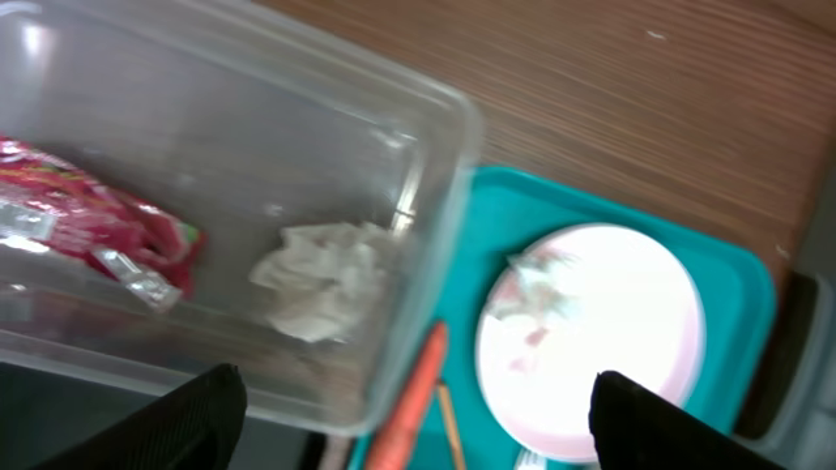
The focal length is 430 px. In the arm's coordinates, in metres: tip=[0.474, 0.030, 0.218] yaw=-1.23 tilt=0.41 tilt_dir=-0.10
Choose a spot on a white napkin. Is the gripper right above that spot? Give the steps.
White napkin: pixel (323, 273)
Where the gripper would land: (367, 265)
Gap right in the picture ≈ -0.028 m
Gap up in the picture ≈ -0.005 m
Picture right, in the arm's axes = (cos(yaw), sin(yaw)) = (cos(-1.23), sin(-1.23)) = (0.334, -0.942)
Picture up, in the arm's axes = (-sin(yaw), cos(yaw)) = (0.942, 0.334)
Move = gap right × picture right + gap up × picture up = -0.028 × (0.334, -0.942) + (-0.005) × (0.942, 0.334) = (-0.014, 0.025) m
New position = tip + move = (0.474, 0.030) + (-0.014, 0.025) = (0.460, 0.055) m
Distance to move = √((-0.014)² + 0.025²) = 0.029 m
Lined up (within 0.02 m)? 0.029 ≥ 0.02, so no
